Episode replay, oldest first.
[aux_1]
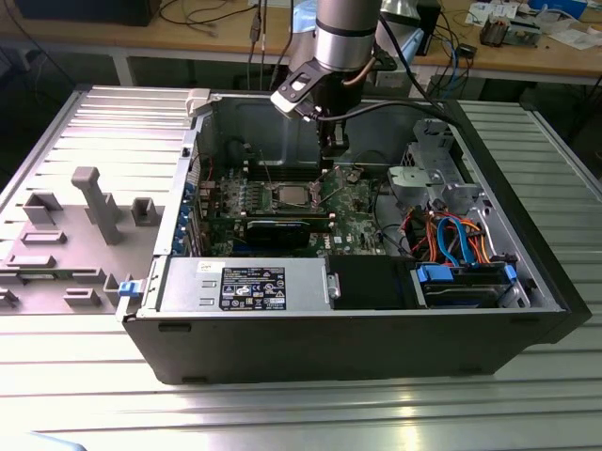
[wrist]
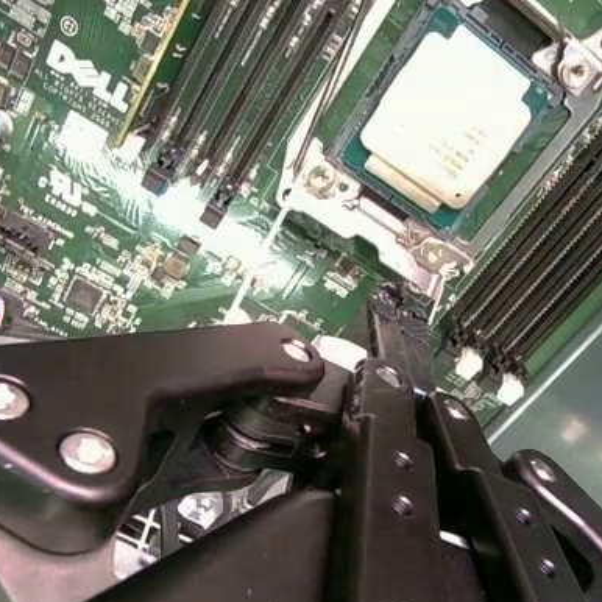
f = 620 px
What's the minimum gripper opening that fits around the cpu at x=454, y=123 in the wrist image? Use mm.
43 millimeters
